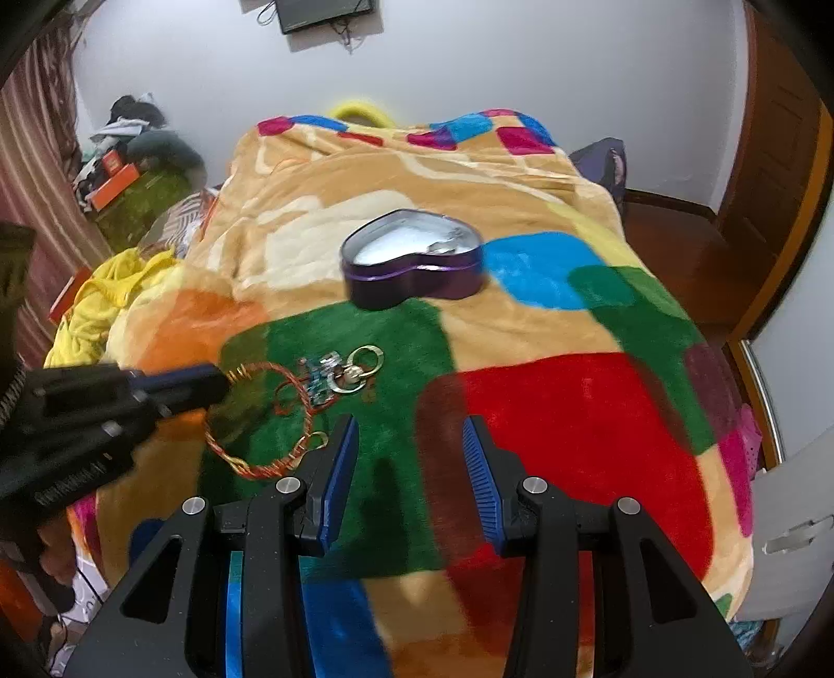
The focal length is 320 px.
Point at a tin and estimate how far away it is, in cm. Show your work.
Location: (412, 282)
Edges: (340, 266), (483, 247)
Span in the image = √((483 − 340)² + (266 − 247)²) = 144 px
Real span ≈ 9.5 cm
Distance = focal length × real span / span in the image = 320 × 9.5 / 144 = 21.1 cm
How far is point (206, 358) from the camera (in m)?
0.18
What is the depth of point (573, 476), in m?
0.13
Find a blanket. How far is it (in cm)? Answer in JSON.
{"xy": [574, 418], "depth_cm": 14.2}
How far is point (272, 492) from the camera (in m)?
0.07
